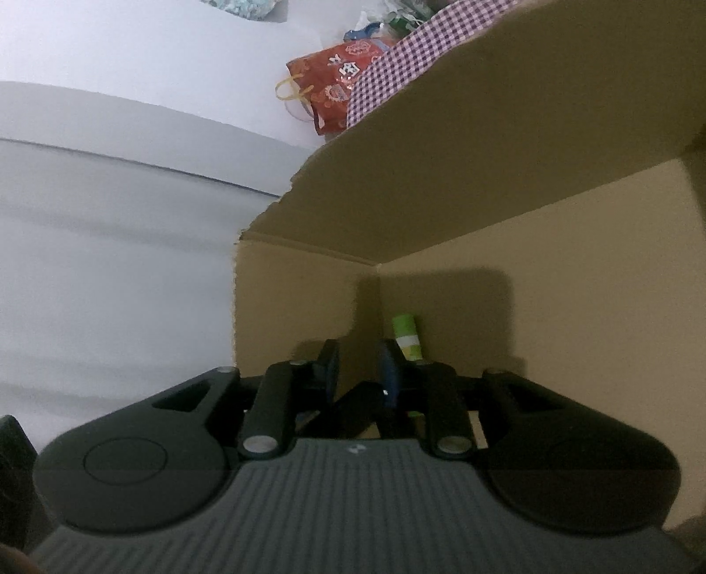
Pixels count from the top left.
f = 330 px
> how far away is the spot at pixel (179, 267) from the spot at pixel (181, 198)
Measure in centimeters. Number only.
24.4
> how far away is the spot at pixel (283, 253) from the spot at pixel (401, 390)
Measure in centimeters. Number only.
16.1
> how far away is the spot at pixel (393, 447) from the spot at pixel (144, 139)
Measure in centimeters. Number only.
112.6
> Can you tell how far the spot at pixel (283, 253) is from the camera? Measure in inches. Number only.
9.1
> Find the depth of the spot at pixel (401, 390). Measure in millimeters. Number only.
92
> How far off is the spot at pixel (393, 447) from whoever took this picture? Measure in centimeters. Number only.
5.6
